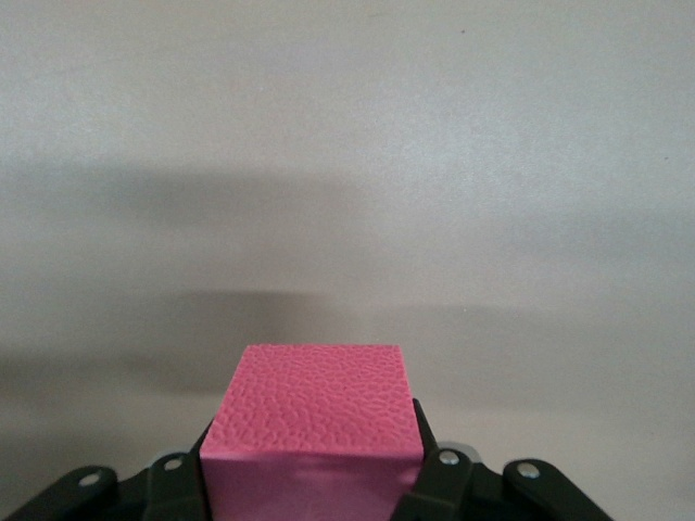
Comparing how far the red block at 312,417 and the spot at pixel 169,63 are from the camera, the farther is the spot at pixel 169,63.
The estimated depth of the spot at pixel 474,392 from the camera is 0.287 meters.
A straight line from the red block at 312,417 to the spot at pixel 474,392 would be 0.192 meters long.
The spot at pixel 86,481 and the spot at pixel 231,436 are 0.036 meters apart.
